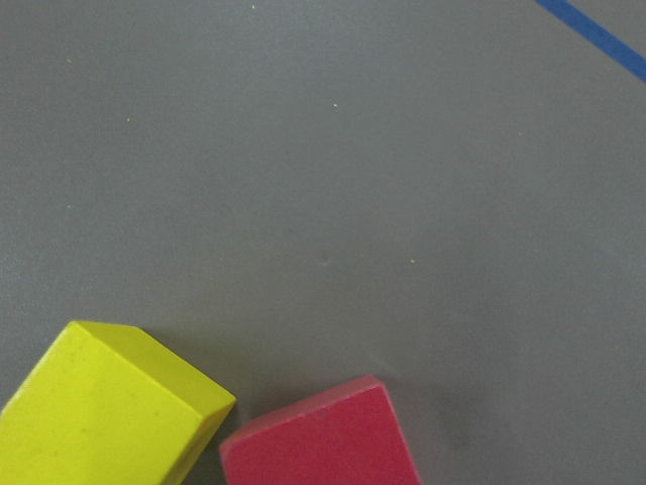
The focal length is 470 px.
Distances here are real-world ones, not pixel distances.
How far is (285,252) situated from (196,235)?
0.038 m

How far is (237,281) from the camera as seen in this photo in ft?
0.623

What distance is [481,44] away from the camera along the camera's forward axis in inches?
8.32

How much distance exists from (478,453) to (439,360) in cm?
3.6

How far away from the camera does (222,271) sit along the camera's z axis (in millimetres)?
191

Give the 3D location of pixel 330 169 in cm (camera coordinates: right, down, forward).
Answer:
(0.3, -3.2, 20.0)

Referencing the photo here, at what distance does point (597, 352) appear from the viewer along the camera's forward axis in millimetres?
181

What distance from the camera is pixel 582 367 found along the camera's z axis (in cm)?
18.0

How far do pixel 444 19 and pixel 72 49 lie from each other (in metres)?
0.172

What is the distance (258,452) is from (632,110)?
205 mm

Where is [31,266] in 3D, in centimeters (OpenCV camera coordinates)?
(-12.0, 0.9, 19.3)

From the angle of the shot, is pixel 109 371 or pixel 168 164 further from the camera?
pixel 168 164

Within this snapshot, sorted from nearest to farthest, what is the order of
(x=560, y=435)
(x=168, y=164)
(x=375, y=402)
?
(x=375, y=402) < (x=560, y=435) < (x=168, y=164)

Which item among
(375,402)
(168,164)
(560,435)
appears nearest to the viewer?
(375,402)

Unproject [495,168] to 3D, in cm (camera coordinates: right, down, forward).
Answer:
(7.3, -3.2, 19.8)

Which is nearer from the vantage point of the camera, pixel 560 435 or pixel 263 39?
pixel 560 435

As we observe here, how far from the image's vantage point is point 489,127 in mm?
202

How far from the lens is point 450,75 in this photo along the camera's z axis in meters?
0.208

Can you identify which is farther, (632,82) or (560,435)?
(632,82)

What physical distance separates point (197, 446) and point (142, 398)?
0.032 m

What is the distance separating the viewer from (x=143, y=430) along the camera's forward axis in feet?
0.426

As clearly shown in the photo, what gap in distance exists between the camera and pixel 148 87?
8.27 inches

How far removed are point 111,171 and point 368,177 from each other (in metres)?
0.111
